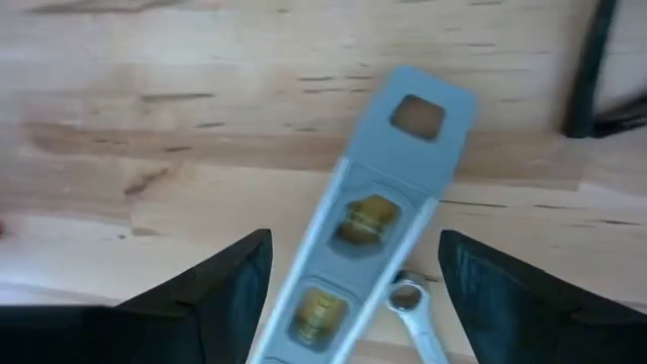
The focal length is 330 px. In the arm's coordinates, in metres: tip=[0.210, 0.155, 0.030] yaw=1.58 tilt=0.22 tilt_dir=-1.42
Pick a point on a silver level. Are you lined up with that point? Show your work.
Silver level: pixel (355, 238)
Going straight down, the gripper lands at: (362, 211)
Error right in the image ≈ -0.002 m
Error up in the image ≈ -0.013 m
Image right, in the arm's axes = (cos(yaw), sin(yaw)) = (cos(1.58), sin(1.58)) = (-0.009, 1.000)
Image up, in the arm's axes = (-sin(yaw), cos(yaw)) = (-1.000, -0.009)
Move = error right × image right + error up × image up = -0.002 × (-0.009, 1.000) + (-0.013) × (-1.000, -0.009) = (0.013, -0.002) m
Target = tip + move = (0.210, 0.155) + (0.013, -0.002) = (0.223, 0.153) m
Length of the move = √(0.013² + (-0.002)²) = 0.013 m
Lined up (within 0.02 m)? 0.013 < 0.02, so yes
